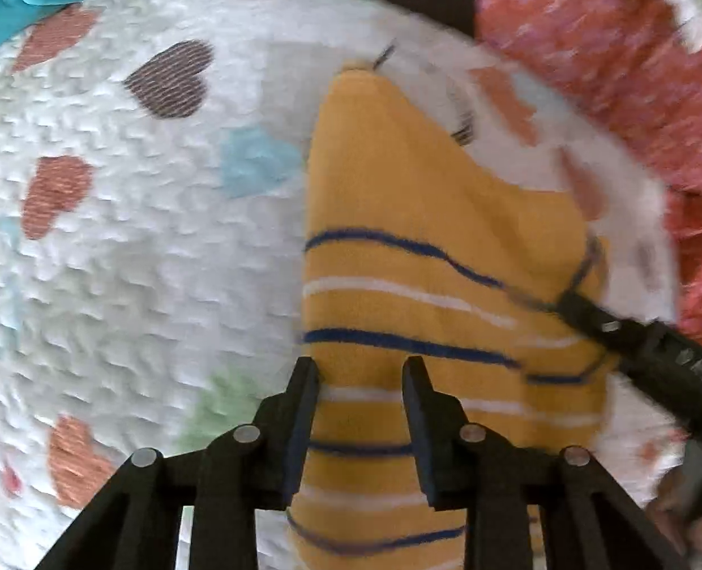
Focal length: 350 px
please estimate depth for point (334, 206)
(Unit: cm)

Approximately 13.2 centimeters.

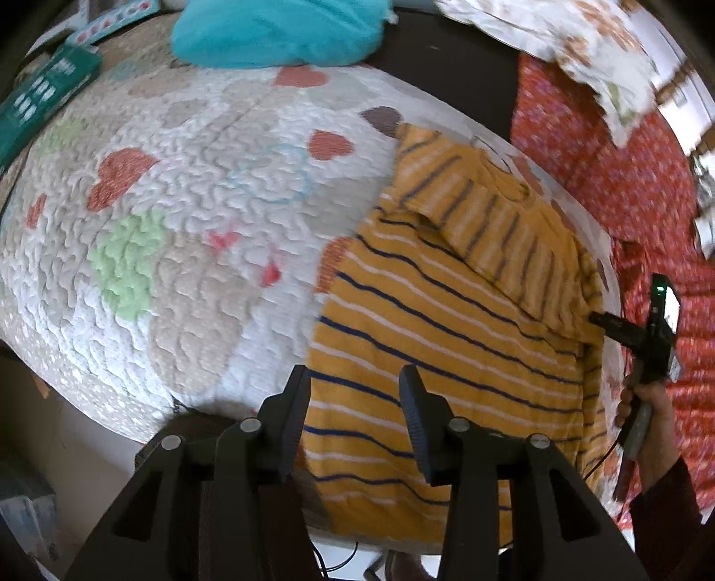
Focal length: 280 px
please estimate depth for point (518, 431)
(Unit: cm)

Approximately 23.3 centimeters.

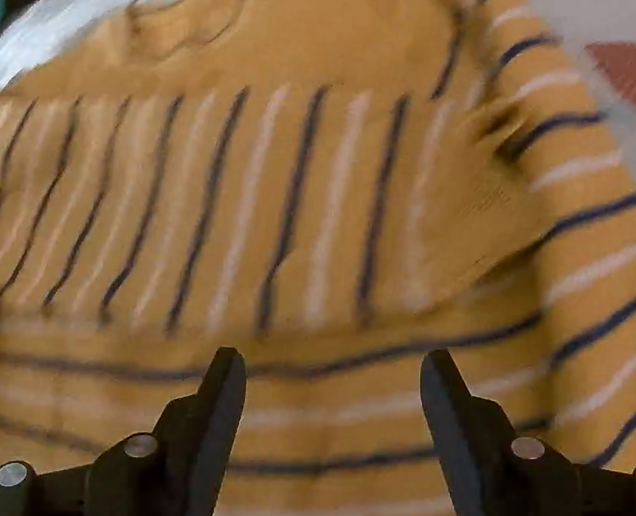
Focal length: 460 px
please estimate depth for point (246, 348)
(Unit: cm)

Approximately 19.0 centimeters.

